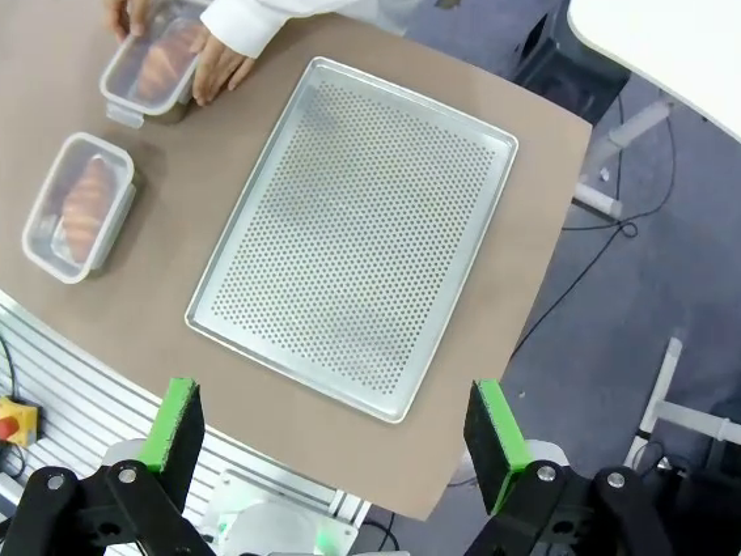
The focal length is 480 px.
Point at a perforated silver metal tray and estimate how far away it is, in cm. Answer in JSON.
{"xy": [355, 228], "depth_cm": 60.4}
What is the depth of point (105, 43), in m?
0.663
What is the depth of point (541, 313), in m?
1.461
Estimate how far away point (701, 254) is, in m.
1.439
